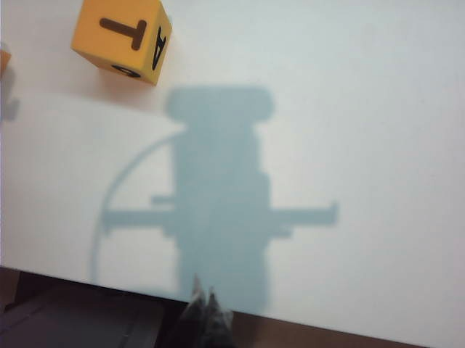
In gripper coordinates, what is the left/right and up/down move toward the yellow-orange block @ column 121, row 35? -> 74 millimetres to the left, 43 millimetres up
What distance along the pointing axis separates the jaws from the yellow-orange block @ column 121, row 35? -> 180 millimetres
